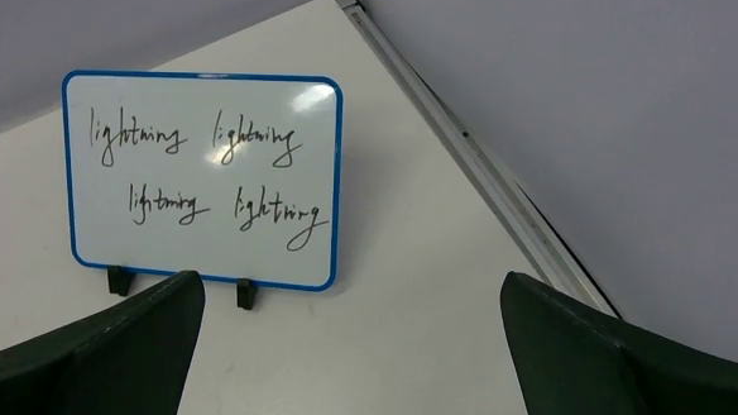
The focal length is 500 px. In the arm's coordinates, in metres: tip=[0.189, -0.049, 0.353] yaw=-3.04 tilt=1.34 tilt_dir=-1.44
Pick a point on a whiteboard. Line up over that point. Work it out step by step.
Whiteboard: at (206, 172)
Going straight down, the gripper lands at: (396, 405)
Gap right in the image ~ -0.178 m
Gap up in the image ~ 0.211 m
Image right, in the arm's axes = (cos(yaw), sin(yaw)) = (cos(-3.04), sin(-3.04)) = (-0.995, -0.101)
Image up, in the arm's axes = (-sin(yaw), cos(yaw)) = (0.101, -0.995)
Move = gap right * image right + gap up * image up = -0.178 * (-0.995, -0.101) + 0.211 * (0.101, -0.995) = (0.198, -0.192) m
New position = tip + move = (0.189, -0.049) + (0.198, -0.192) = (0.387, -0.241) m
Distance to move = sqrt(0.198**2 + (-0.192)**2) = 0.276 m
Lined up already (within 0.02 m)? 0.276 >= 0.02, so no
